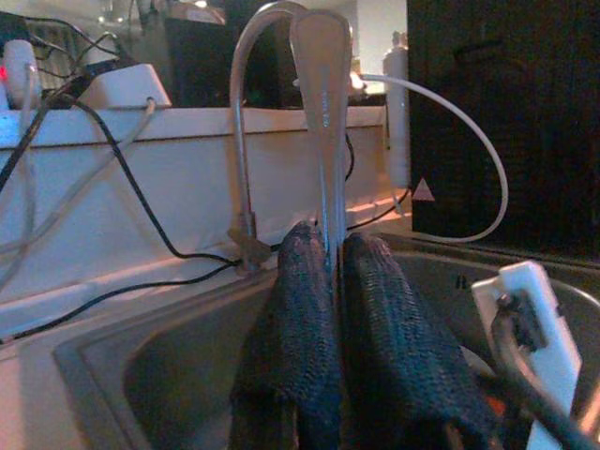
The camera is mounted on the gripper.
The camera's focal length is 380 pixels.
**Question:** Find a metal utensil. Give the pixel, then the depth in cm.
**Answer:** (322, 113), 10.5 centimetres

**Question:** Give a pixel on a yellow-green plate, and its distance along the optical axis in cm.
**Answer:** No yellow-green plate visible.

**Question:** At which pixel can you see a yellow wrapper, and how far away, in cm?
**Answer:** Yellow wrapper not visible.

